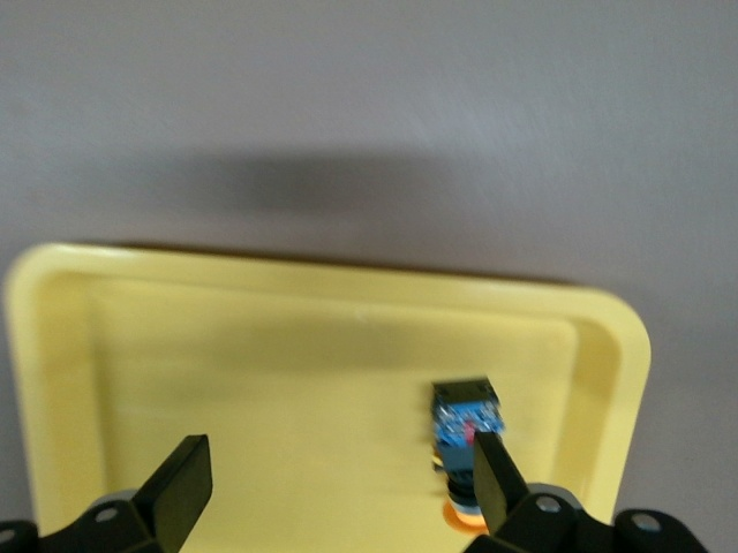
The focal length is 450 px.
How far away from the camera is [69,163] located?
0.240 metres

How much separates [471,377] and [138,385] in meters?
0.200

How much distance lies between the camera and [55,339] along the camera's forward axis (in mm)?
252

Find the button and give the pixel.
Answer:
(467, 424)

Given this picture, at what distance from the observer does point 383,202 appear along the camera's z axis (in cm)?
23.1

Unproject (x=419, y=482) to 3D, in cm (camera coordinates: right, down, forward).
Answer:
(2.9, 12.5, 27.3)

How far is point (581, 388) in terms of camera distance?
24.0cm

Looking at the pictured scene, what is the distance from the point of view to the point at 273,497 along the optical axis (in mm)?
284

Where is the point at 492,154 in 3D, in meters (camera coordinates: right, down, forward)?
(0.060, -0.061, 0.221)

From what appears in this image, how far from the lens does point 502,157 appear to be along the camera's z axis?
22.1 centimetres

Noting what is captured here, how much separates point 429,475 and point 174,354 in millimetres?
170

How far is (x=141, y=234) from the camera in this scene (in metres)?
0.246

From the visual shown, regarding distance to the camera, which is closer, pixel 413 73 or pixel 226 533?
pixel 413 73

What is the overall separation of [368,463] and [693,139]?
0.246 meters

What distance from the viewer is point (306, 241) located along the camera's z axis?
0.239m

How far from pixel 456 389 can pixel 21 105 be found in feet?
0.911

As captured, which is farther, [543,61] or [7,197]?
[7,197]

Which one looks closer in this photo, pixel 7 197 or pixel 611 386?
pixel 611 386
